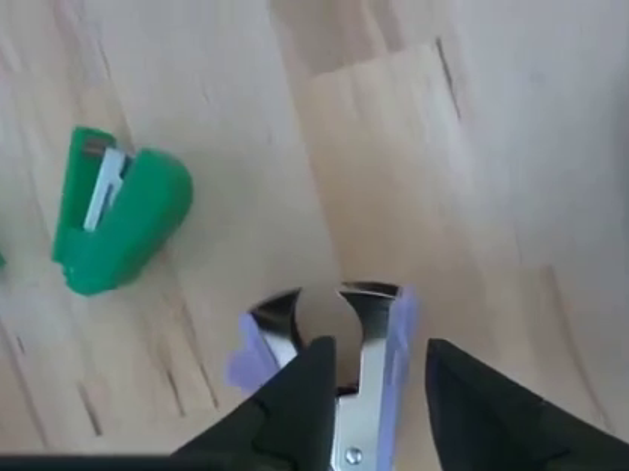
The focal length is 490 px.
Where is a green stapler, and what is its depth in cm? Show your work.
Position in the image: (128, 193)
Edge pixels: (108, 288), (134, 155)
Size in the image = sqrt((134 - 108)**2 + (288 - 155)**2) = 136 px
Actual size ~ 3.3 cm
Depth = focal length * actual size / size in the image = 490 * 3.3 / 136 = 11.9 cm
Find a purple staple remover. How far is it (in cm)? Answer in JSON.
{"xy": [383, 304], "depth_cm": 12.2}
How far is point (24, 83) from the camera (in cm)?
12.8
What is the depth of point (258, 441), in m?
0.06
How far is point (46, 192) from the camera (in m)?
0.13
